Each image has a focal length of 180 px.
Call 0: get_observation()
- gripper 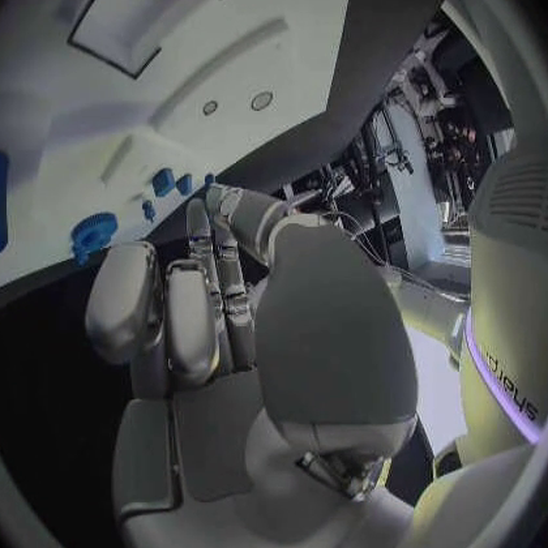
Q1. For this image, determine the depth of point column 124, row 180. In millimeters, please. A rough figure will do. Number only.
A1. 123

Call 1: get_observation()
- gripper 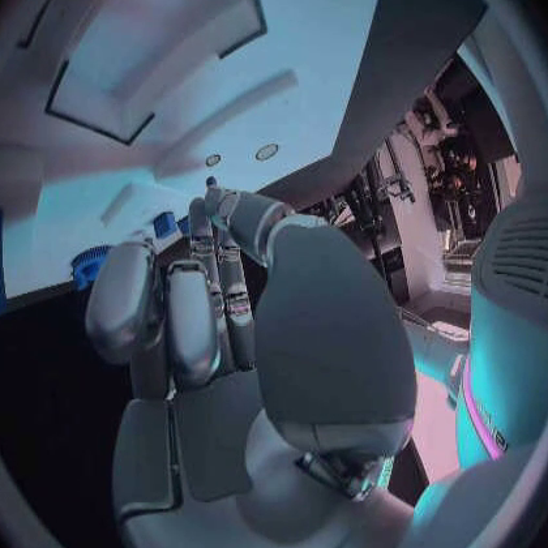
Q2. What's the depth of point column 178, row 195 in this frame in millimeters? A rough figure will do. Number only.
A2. 143

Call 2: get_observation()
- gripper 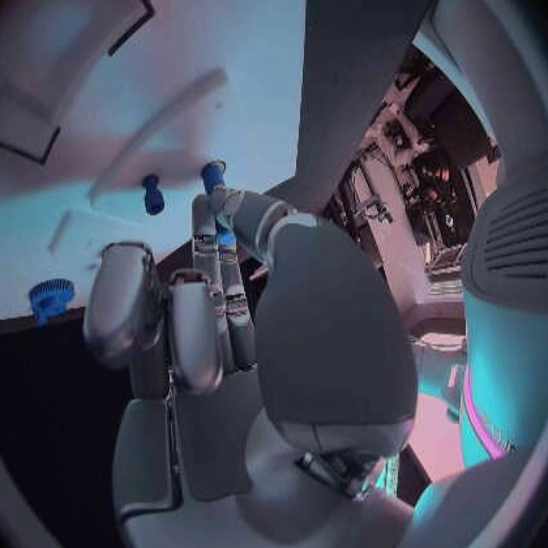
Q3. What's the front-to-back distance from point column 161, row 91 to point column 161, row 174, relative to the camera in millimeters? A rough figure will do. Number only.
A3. 42

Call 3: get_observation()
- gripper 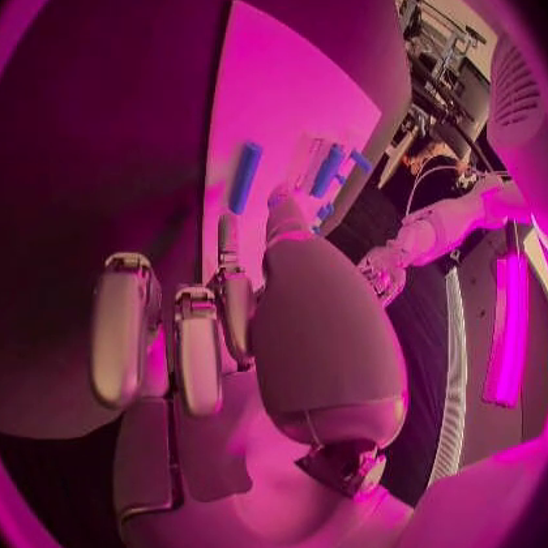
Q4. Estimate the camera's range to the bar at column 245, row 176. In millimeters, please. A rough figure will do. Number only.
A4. 124

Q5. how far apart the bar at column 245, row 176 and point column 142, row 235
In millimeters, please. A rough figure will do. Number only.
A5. 84

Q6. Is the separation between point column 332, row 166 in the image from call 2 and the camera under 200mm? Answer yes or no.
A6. No.

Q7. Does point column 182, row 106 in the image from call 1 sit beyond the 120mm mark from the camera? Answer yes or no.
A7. No.

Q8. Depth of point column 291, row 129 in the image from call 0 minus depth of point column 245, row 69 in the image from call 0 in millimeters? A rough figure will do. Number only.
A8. 139

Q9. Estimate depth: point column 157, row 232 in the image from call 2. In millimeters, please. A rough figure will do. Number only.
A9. 164

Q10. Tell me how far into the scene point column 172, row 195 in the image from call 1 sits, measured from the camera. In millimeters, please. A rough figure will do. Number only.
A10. 138

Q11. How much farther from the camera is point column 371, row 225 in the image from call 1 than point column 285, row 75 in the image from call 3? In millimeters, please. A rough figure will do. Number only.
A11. 450

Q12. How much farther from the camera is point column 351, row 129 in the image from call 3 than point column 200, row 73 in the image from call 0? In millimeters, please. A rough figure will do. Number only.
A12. 152

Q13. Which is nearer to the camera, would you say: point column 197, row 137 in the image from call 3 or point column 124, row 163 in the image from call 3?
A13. point column 124, row 163 in the image from call 3

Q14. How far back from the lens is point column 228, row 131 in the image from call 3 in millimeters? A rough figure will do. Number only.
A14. 101

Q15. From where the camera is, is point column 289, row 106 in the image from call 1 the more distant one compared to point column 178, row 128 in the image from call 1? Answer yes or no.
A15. Yes.

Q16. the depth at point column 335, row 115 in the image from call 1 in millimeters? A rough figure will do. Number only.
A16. 136

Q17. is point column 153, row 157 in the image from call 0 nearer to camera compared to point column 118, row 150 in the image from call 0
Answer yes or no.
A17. No.

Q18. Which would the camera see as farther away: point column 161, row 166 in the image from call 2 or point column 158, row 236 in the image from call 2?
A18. point column 158, row 236 in the image from call 2

